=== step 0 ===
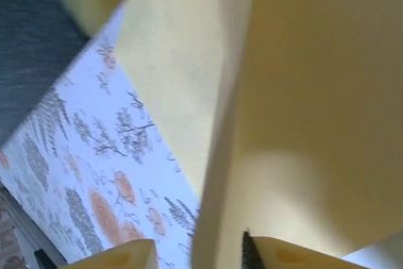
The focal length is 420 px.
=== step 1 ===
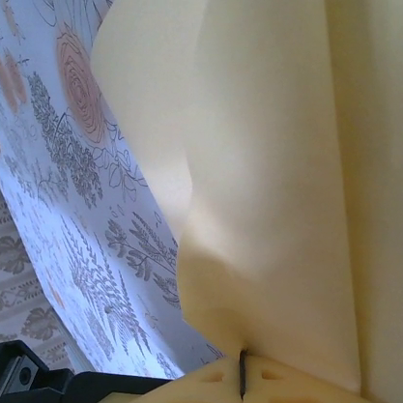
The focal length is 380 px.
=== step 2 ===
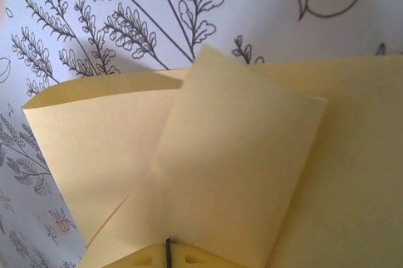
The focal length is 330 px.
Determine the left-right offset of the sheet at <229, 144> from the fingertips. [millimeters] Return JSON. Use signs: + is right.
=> {"right_mm": 12}
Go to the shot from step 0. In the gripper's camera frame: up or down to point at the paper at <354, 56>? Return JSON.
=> {"answer": "up"}
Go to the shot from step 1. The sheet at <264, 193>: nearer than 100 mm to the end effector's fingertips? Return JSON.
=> {"answer": true}
